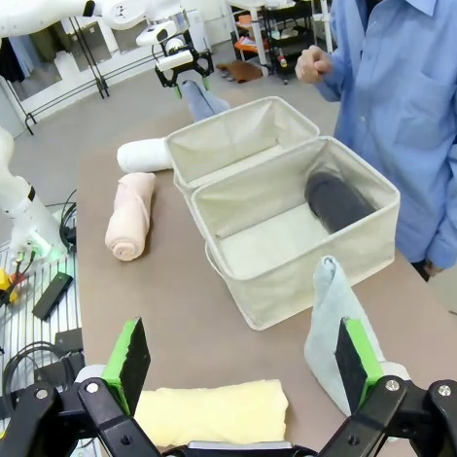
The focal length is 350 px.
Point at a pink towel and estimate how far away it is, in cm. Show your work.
Pixel: (129, 223)
Edges: (113, 211), (149, 220)
Size in the image = sqrt((149 - 113)^2 + (220 - 211)^2) = 37 px
Real size: about 7.8 cm
Depth = focal length * real size / size in the image = 350 * 7.8 / 37 = 73.8 cm
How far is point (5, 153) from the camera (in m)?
0.800
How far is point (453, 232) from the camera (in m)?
0.600
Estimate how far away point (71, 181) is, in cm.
265.0
